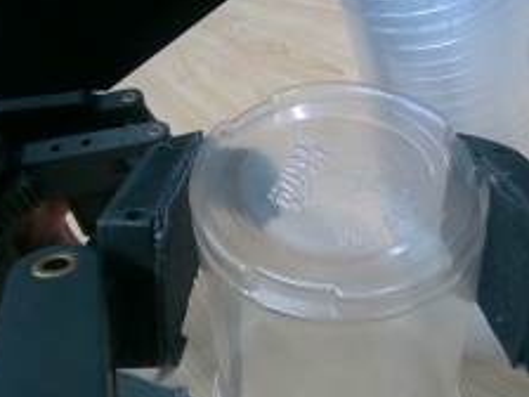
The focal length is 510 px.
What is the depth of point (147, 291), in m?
0.076
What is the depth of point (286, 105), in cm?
11.0
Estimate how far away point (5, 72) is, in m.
0.967
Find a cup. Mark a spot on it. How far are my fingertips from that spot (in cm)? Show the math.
Where the fingertips would meet: at (315, 190), depth ≈ 11.2 cm
Cup: at (341, 190), depth ≈ 9.2 cm
Ahead = object depth - fingertip depth = 9.2 - 11.2 = -2.0 cm
Right of the fingertips ≈ 0.3 cm
Down from the fingertips ≈ -0.1 cm
Straight-line distance = √(ahead² + right² + down²) = √((-2.0)² + 0.3² + (-0.1)²) = 2.0 cm
